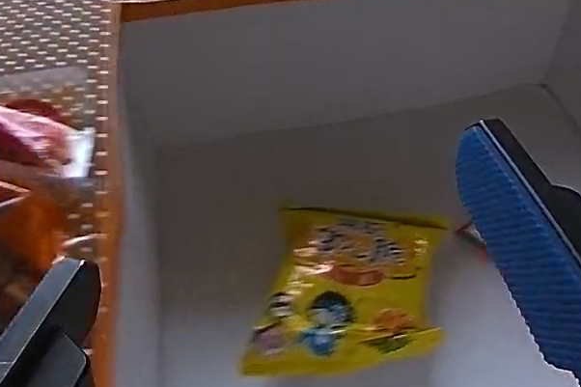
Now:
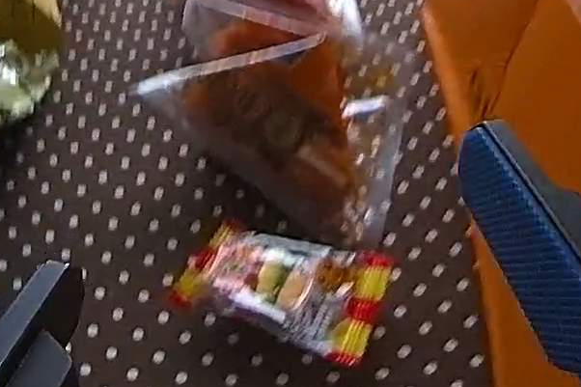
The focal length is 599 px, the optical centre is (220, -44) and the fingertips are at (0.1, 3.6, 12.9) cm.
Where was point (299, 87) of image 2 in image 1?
[8, 237]
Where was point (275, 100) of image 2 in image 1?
out of view
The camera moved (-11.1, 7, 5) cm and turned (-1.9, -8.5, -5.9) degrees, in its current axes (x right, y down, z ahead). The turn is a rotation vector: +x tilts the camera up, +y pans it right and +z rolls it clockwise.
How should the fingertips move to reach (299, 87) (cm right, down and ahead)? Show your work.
Match in image 1: (8, 237)
Lens distortion: too large to triangulate
Estimated depth ≈ 23.2 cm
Right of the camera = (x - centre x) * depth / focal length = (299 - 220) * 23.2 / 599 = 3.1 cm
Down from the camera = (y - centre y) * depth / focal length = (87 - (-44)) * 23.2 / 599 = 5.1 cm
Offset = (right, down, depth) - fingertips = (3.1, 5.1, 23.2) - (0.1, 3.6, 12.9) = (3.0, 1.5, 10.3) cm
Would the fingertips close on that exact spot? no
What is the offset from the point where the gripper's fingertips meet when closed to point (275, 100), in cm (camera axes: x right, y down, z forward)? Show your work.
Match in image 1: out of view, so can't triangulate
Estimated depth ≈ 22.8 cm
Right of the camera = (x - centre x) * depth / focal length = (275 - 220) * 22.8 / 599 = 2.1 cm
Down from the camera = (y - centre y) * depth / focal length = (100 - (-44)) * 22.8 / 599 = 5.5 cm
Offset = (right, down, depth) - fingertips = (2.1, 5.5, 22.8) - (0.1, 3.6, 12.9) = (2.0, 1.9, 9.9) cm
Would the fingertips close on that exact spot? no
